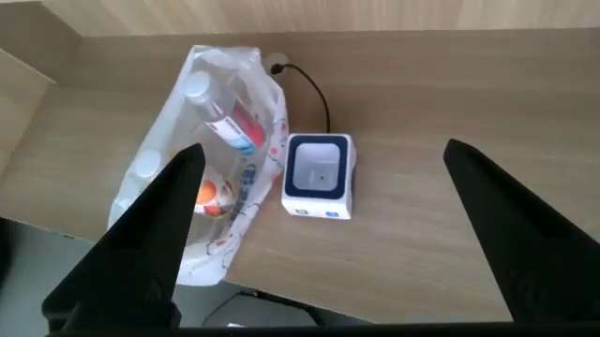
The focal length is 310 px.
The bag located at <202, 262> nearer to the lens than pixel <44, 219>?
yes
